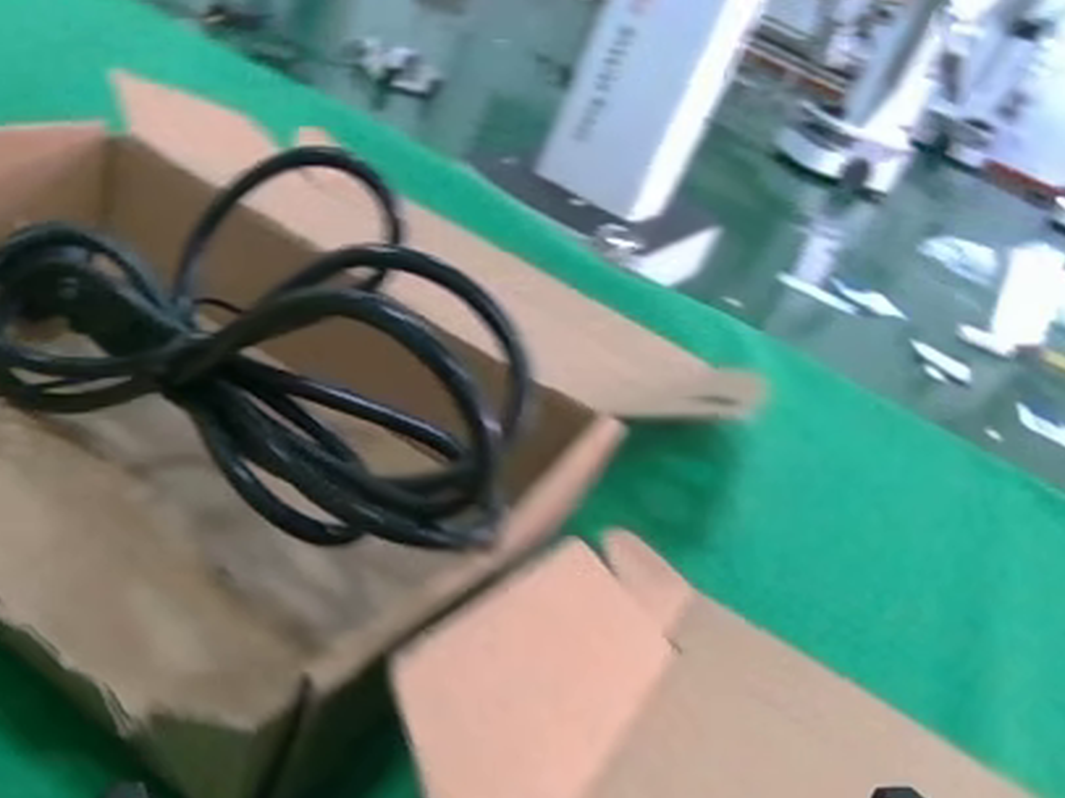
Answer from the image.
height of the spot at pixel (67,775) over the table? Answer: 0 mm
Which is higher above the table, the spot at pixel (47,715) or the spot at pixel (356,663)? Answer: the spot at pixel (356,663)
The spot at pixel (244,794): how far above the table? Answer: 19 mm
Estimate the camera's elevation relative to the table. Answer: 206 mm
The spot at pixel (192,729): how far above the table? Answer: 35 mm
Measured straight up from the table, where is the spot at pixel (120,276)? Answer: 40 mm
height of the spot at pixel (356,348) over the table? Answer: 20 mm
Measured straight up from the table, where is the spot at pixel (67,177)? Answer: 30 mm
